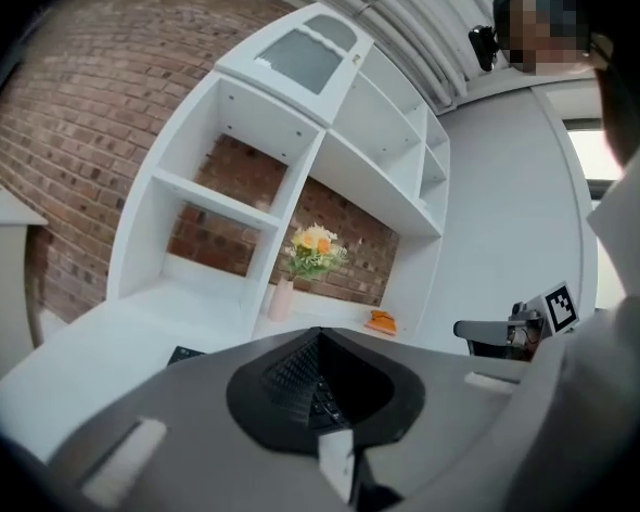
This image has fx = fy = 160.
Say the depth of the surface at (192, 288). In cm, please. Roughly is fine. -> 40
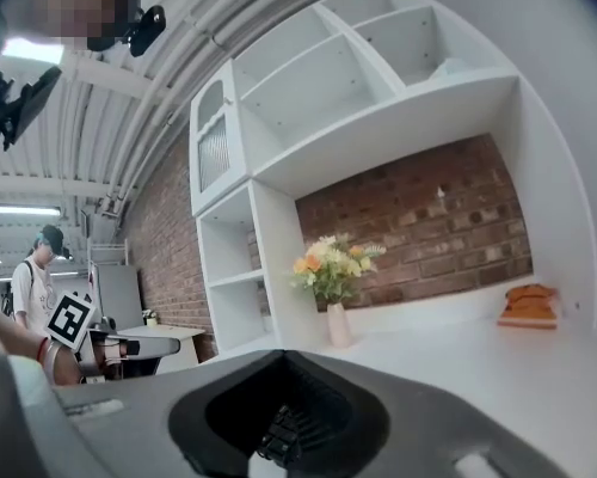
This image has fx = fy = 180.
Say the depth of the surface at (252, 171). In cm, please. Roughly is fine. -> 47
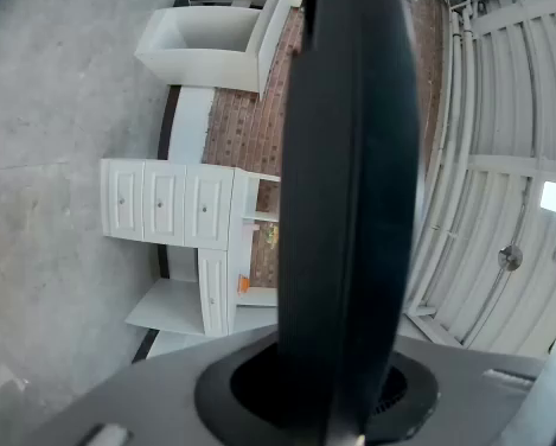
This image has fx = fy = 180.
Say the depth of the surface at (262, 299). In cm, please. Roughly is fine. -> 146
